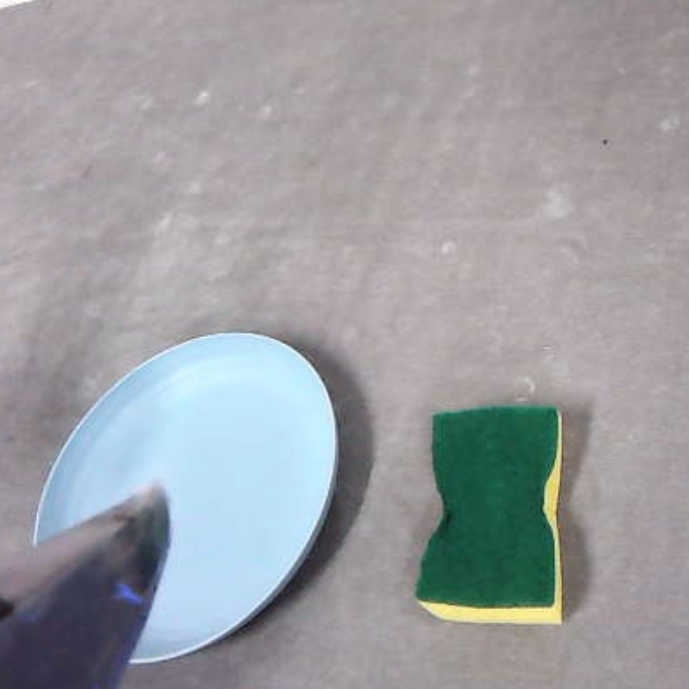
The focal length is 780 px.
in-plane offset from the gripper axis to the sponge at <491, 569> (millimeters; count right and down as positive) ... [22, 147]
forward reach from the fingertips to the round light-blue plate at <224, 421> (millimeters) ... 330
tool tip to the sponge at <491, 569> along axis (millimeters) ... 185
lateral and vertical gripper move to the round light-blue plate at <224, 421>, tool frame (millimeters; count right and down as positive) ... [-137, 143]
